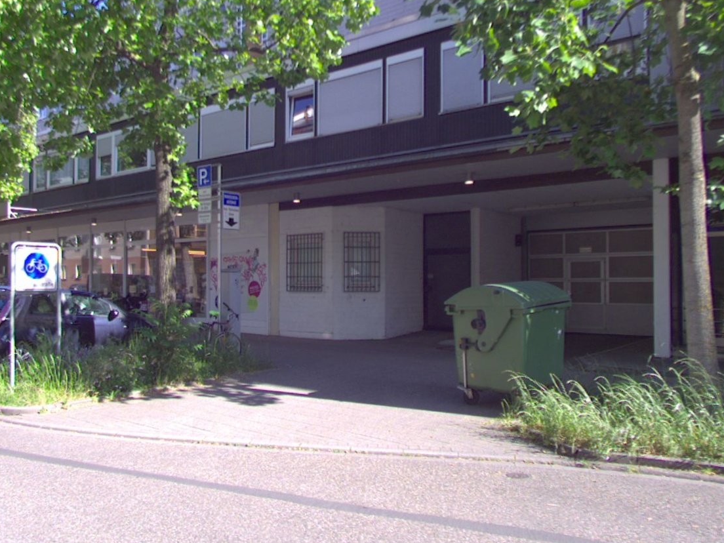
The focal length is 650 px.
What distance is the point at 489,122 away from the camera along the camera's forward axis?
14.1m

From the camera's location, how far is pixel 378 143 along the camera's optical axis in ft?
51.4

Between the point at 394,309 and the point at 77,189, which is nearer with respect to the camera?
the point at 394,309

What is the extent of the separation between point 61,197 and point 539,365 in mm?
21481

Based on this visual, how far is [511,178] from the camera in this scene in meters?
13.7

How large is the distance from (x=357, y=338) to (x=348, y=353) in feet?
8.73

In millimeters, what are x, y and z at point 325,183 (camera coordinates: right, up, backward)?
(-801, 1845, -14201)

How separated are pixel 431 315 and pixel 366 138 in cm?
509

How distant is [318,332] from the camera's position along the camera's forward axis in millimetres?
16573

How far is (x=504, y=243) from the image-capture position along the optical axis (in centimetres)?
1819

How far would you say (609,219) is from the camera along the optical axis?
17828 millimetres

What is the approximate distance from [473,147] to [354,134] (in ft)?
10.2

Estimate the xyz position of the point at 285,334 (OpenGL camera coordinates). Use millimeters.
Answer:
(-2048, -1634, -17245)

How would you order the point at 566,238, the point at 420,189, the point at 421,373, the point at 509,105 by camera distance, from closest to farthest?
1. the point at 509,105
2. the point at 421,373
3. the point at 420,189
4. the point at 566,238

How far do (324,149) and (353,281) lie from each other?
330cm

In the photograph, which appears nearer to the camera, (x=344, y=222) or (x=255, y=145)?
(x=344, y=222)

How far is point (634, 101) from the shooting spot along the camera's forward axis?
858cm

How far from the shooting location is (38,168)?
10.4 m

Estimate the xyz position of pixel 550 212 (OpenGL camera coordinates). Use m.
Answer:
(4.85, 1.51, -17.79)

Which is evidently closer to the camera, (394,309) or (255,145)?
(394,309)

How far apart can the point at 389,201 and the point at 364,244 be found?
1.68 m

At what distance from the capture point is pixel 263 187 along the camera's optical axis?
1489 centimetres

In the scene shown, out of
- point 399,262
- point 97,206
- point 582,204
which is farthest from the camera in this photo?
point 97,206
